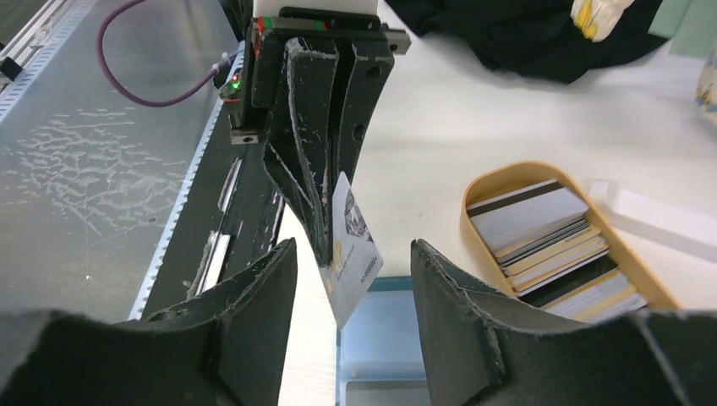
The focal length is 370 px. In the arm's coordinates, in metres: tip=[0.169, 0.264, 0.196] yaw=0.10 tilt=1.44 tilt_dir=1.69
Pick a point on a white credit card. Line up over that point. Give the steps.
White credit card: at (349, 274)
Spot straight below the gripper: (360, 272)
Gap right in the picture ≈ -0.008 m
Gap up in the picture ≈ 0.005 m
Picture right, in the arm's axes = (cos(yaw), sin(yaw)) = (cos(0.10), sin(0.10)) = (0.995, 0.100)
Picture up, in the arm's axes = (-sin(yaw), cos(yaw)) = (-0.100, 0.995)
Move = gap right * picture right + gap up * picture up = -0.008 * (0.995, 0.100) + 0.005 * (-0.100, 0.995) = (-0.008, 0.004) m
New position = tip + move = (0.169, 0.264) + (-0.008, 0.004) = (0.161, 0.268) m
Length of the move = sqrt((-0.008)^2 + 0.004^2) = 0.009 m
Lined up before moving (within 0.02 m)? 0.009 < 0.02, so yes
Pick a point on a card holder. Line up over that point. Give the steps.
Card holder: at (518, 175)
Spot straight below the gripper: (360, 272)
Gap right in the picture ≈ 0.133 m
Gap up in the picture ≈ 0.134 m
Picture right, in the arm's axes = (cos(yaw), sin(yaw)) = (cos(0.10), sin(0.10)) = (0.995, 0.100)
Picture up, in the arm's axes = (-sin(yaw), cos(yaw)) = (-0.100, 0.995)
Move = gap right * picture right + gap up * picture up = 0.133 * (0.995, 0.100) + 0.134 * (-0.100, 0.995) = (0.119, 0.147) m
New position = tip + move = (0.169, 0.264) + (0.119, 0.147) = (0.288, 0.411) m
Length of the move = sqrt(0.119^2 + 0.147^2) = 0.189 m
Lined up before moving (within 0.02 m)? 0.189 >= 0.02, so no
